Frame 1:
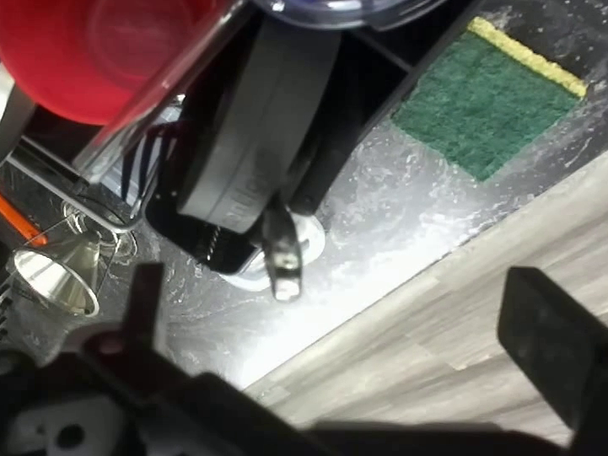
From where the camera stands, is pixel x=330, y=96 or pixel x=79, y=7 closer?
pixel x=330, y=96
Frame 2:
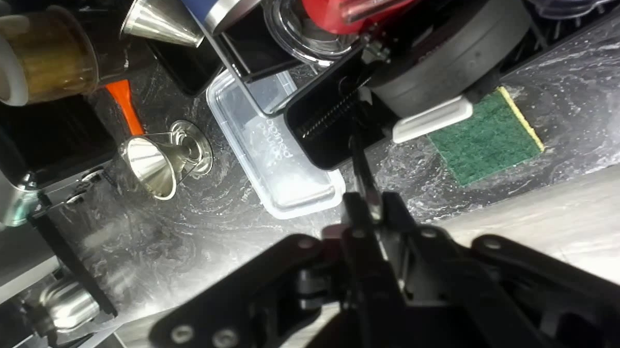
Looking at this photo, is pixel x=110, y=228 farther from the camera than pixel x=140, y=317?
No
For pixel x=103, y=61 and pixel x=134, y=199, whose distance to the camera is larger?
pixel x=134, y=199
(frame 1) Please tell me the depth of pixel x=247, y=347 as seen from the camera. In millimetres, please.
735
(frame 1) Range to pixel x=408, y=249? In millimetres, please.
492
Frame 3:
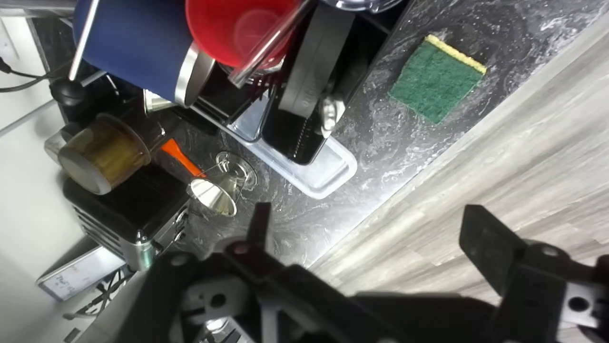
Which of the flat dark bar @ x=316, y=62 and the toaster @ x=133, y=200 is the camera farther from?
toaster
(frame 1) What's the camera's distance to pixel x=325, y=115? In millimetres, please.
196
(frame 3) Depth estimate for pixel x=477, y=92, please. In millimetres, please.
381
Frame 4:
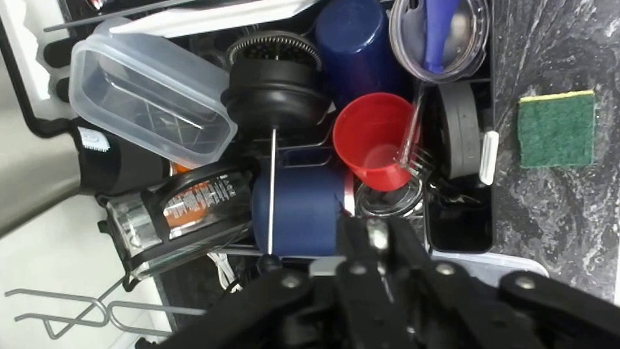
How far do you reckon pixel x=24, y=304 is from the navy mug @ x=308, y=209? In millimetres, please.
333
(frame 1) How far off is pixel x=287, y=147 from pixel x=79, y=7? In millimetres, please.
146
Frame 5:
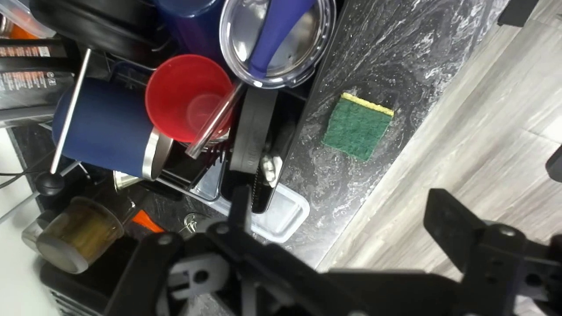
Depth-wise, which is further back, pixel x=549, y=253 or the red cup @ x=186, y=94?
red cup @ x=186, y=94
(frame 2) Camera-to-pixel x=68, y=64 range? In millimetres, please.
486
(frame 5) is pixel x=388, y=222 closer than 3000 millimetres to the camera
Yes
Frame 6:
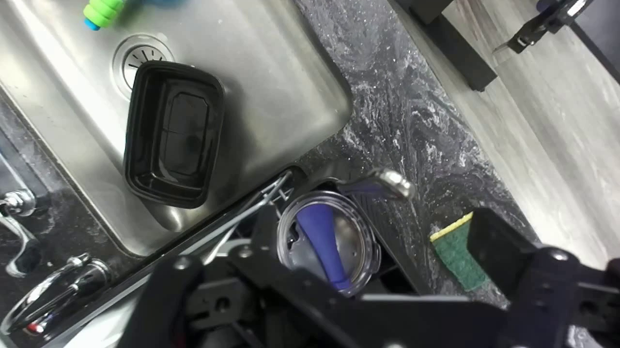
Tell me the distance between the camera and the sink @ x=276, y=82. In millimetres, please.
579
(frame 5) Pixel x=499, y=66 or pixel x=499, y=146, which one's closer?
pixel x=499, y=66
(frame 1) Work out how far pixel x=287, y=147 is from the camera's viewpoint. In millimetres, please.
171
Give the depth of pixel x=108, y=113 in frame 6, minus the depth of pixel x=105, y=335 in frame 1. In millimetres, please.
503
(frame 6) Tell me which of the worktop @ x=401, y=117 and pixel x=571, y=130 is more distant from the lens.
pixel x=571, y=130
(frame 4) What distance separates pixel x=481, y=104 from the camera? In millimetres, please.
400
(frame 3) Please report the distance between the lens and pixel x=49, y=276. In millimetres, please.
1118
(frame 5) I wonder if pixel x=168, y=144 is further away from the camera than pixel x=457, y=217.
Yes
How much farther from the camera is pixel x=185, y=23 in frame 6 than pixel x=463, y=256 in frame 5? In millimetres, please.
457
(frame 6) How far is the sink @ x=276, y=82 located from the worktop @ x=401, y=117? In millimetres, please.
241
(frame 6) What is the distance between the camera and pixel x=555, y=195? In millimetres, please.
1262
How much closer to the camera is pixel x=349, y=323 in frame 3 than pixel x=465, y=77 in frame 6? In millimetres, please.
1121
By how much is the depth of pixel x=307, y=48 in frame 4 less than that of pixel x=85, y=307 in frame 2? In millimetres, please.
835
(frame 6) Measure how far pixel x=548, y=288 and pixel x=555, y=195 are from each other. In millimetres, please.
1423
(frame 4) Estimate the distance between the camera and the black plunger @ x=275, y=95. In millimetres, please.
422
